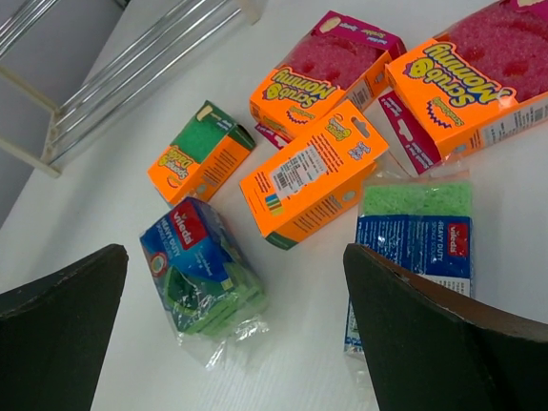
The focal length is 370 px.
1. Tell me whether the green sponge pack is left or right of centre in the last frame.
right
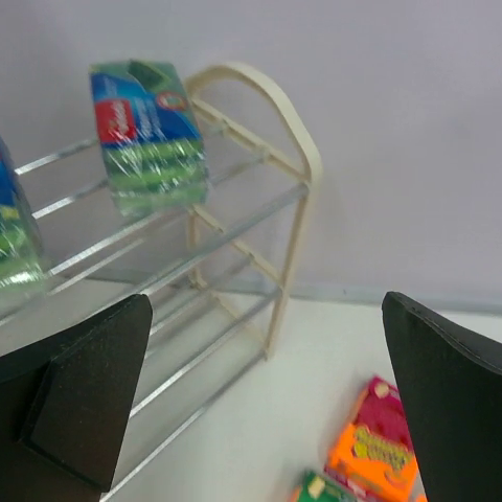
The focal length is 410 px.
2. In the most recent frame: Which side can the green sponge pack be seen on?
left
